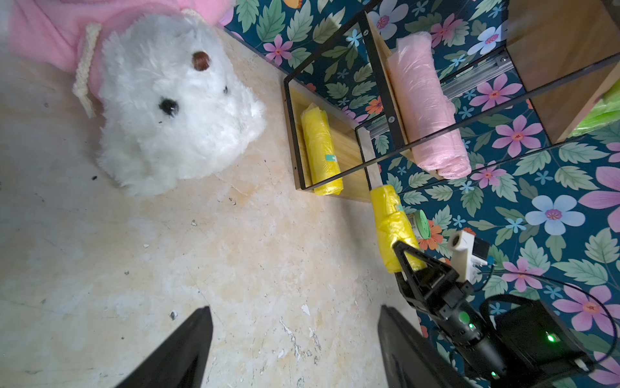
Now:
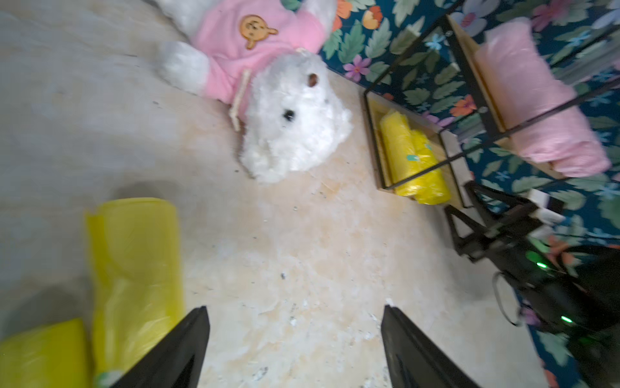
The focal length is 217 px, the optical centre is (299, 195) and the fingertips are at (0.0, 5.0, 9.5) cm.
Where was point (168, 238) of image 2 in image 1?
out of view
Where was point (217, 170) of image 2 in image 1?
[53, 178]
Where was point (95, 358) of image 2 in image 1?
out of view
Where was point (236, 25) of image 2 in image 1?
out of view
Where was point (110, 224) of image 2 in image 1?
out of view
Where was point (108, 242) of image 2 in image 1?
out of view
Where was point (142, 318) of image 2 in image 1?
out of view
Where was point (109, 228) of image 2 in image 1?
out of view
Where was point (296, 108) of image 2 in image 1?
[178, 98]
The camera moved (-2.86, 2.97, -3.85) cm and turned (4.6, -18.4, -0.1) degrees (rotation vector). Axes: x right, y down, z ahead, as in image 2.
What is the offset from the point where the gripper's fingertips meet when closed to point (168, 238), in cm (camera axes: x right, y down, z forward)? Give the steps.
In image 1: out of view, so can't triangulate
Depth ~ 17.4 cm
Right of the camera ~ -10.5 cm
Down from the camera ~ 3.2 cm
Offset = (right, down, depth) - fingertips = (-10.5, 3.2, 17.4) - (0.0, 5.0, 9.5) = (-10.5, -1.8, 7.9) cm
Between the fingers? no
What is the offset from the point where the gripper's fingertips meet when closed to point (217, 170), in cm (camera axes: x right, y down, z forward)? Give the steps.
In image 1: (53, 178)
Lens distortion: small
Without the rotation = (53, 178) rotated by (-4.6, 18.4, 0.1) degrees = (173, 197)
Disparity in x = 173 - 217 = -44 px
Pixels from centre = 173 - 299 = -126 px
Depth = (focal length * move right - pixels from centre * move ahead) / disparity = (217 * (-2.86) - (-126) * (-3.85)) / (-44) = (-620.62 - 485.1) / (-44) = -1105.72 / (-44) = 25.1 cm
Right of the camera ~ -9.5 cm
Down from the camera ~ -2.7 cm
Offset = (right, down, depth) - fingertips = (-9.5, -2.7, 25.1) - (0.0, 5.0, 9.5) = (-9.5, -7.7, 15.6) cm
Between the fingers? no
